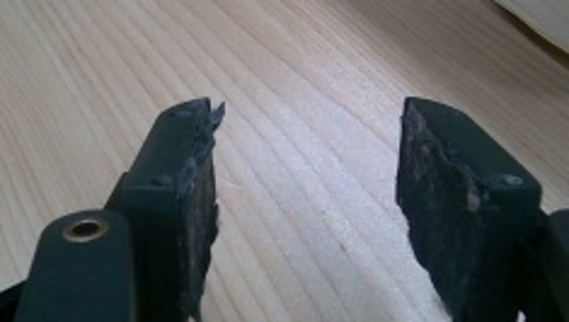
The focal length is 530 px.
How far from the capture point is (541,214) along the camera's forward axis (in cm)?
7.5

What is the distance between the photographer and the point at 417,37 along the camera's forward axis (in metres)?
0.18

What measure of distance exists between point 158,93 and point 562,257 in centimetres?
15.0

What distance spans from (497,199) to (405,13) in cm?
13.3

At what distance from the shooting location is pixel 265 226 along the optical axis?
16.2 cm

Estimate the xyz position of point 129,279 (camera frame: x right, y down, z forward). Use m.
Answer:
(-0.018, 0.014, 0.062)

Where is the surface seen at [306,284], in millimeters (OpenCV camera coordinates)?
(6, 35, 153)

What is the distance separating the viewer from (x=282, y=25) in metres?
0.20

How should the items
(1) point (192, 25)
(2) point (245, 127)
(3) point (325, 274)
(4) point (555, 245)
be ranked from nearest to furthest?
(4) point (555, 245), (3) point (325, 274), (2) point (245, 127), (1) point (192, 25)

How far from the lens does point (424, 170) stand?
3.64 inches

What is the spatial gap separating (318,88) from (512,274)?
113mm

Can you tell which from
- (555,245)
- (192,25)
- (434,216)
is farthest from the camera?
(192,25)

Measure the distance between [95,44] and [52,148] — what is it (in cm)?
4.7

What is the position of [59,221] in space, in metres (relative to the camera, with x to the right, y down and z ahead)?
(-0.031, 0.008, 0.071)

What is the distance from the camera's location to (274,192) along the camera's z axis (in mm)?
166

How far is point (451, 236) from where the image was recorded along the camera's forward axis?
83mm

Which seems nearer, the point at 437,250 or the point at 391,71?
the point at 437,250

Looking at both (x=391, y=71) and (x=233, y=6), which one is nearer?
(x=391, y=71)

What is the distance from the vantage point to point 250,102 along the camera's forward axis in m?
0.18

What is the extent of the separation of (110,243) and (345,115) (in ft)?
0.39

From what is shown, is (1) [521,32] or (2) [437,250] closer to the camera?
(2) [437,250]

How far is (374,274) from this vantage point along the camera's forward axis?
15.2 cm

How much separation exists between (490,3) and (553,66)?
3.3 centimetres
